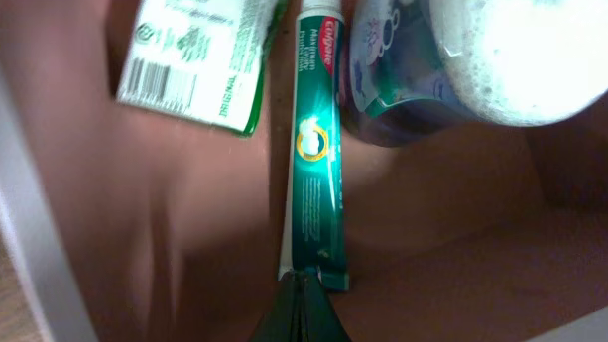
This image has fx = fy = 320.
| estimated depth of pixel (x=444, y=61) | 7.3 centimetres |
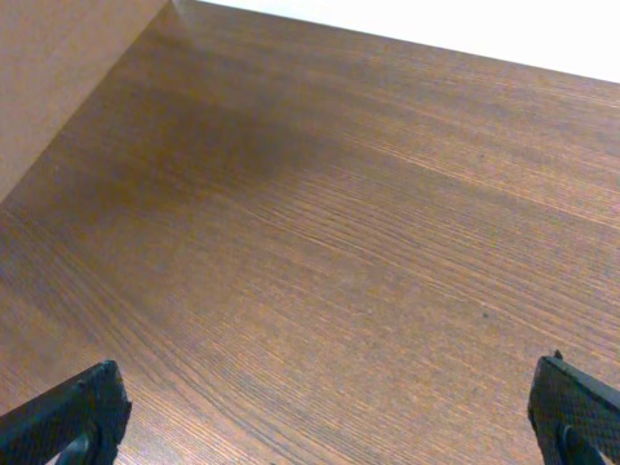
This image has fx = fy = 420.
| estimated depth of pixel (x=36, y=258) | 45.3 centimetres |
